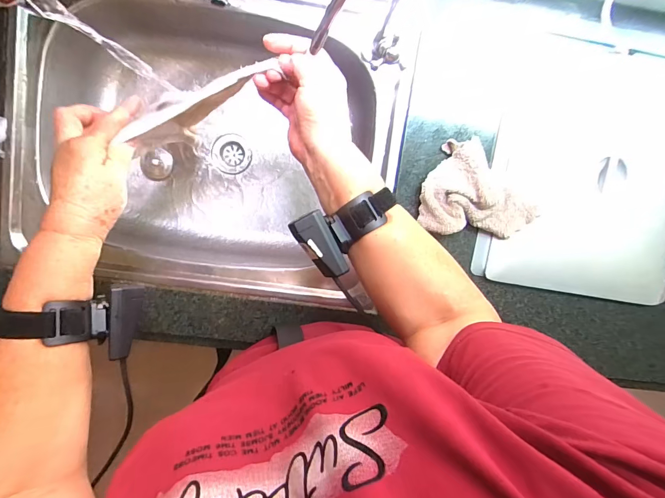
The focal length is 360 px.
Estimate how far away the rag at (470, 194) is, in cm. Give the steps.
Endpoints: (418, 208), (537, 208)
Actual size ≈ 15.4 cm
Size in pixels = 537 - 418 = 119 px
Depth = focal length × actual size / size in pixels = 360 × 15.4 / 119 = 46.6 cm
